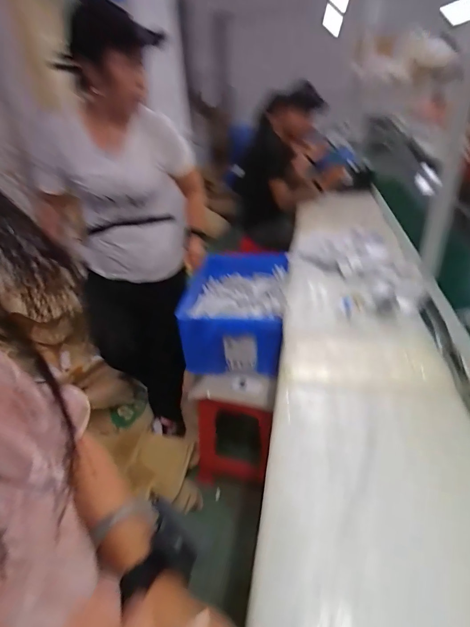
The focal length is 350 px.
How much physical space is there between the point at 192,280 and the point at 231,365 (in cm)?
33.8

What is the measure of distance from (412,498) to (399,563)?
89 millimetres

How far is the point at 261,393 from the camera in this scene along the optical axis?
112.9 centimetres

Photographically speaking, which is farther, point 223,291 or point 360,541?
point 223,291

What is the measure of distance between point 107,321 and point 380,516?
109.2 centimetres

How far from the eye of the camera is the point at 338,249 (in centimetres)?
125.9

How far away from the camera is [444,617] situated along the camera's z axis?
44.1 centimetres

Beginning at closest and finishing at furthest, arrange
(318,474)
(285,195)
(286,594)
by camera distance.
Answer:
(286,594)
(318,474)
(285,195)

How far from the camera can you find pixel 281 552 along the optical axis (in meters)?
0.526

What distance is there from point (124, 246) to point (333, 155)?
5.711 ft

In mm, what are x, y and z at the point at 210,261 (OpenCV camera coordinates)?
(-110, -237, 1605)

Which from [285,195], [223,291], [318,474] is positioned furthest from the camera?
[285,195]

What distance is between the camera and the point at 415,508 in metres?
0.521

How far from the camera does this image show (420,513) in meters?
0.517

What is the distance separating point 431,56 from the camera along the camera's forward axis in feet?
6.784

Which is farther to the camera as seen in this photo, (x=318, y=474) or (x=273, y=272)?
(x=273, y=272)

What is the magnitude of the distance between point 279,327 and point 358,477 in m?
0.542

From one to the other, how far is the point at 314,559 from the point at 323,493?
8.9cm

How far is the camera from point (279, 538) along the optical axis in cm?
53.8

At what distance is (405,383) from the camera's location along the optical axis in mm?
717

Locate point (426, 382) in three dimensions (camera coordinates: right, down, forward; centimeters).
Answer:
(38.8, 13.9, 71.9)

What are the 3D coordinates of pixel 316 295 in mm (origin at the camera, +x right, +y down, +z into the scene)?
(248, -55, 1084)

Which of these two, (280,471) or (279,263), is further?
(279,263)
